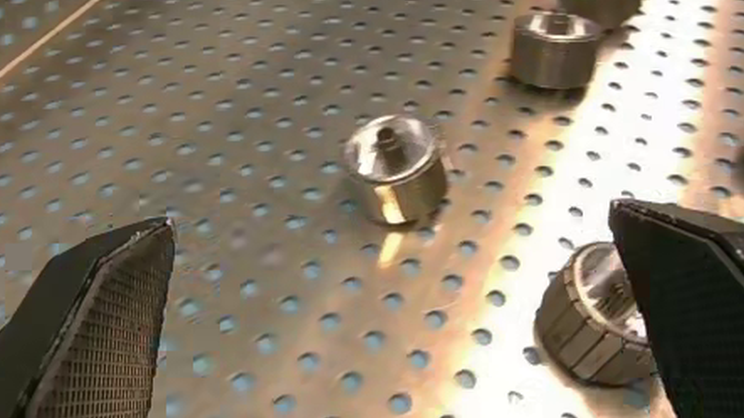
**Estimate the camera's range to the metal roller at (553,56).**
26.4 cm

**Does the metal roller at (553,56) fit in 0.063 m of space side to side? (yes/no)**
yes

